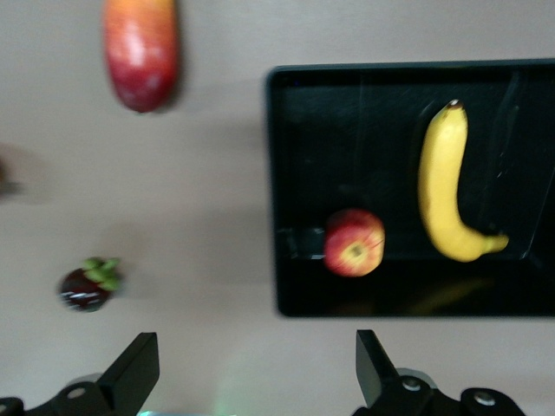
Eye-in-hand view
Query: Dragging a cursor across the photo from the right edge to the left edge, which would it pass first, the banana located at (455, 240) or the round red-yellow fruit located at (355, 233)?
Result: The banana
Query: If I stand where the camera is, which way do I move my hand to go from the banana located at (455, 240) to the round red-yellow fruit located at (355, 233), right or left?
Result: Left
